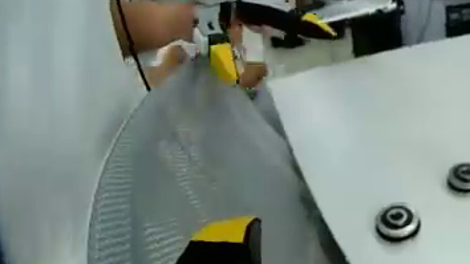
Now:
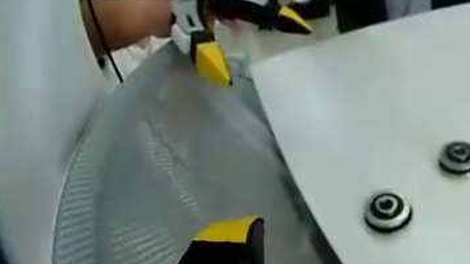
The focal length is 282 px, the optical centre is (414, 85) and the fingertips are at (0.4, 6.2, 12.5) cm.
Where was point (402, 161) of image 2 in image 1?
[412, 179]
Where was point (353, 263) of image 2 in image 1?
out of view
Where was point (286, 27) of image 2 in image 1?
[308, 32]
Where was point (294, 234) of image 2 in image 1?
[306, 242]
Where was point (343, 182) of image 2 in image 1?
[356, 196]
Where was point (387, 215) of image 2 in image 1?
[397, 225]
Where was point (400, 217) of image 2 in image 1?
[409, 227]
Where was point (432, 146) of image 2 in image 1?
[441, 166]
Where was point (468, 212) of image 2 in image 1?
out of view
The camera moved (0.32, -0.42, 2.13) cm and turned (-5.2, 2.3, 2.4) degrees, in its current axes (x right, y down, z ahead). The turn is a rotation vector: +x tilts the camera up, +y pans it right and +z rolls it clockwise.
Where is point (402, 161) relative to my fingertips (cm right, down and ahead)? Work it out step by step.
In image 1: (412, 179)
Lens distortion: too large to triangulate
Depth ≈ 31.1 cm
Right of the camera ≈ -1.3 cm
Down from the camera ≈ 8.6 cm
Offset = (right, down, depth) − fingertips = (-1.3, 8.6, 31.1) − (0.4, 6.2, 12.5) = (-1.7, 2.4, 18.6) cm
Between the fingers? no
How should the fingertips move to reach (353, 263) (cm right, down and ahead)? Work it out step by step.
In image 1: out of view, so can't triangulate
Depth ≈ 20.0 cm
Right of the camera ≈ -5.1 cm
Down from the camera ≈ 15.0 cm
Offset = (right, down, depth) − fingertips = (-5.1, 15.0, 20.0) − (0.4, 6.2, 12.5) = (-5.5, 8.8, 7.5) cm
Between the fingers? no
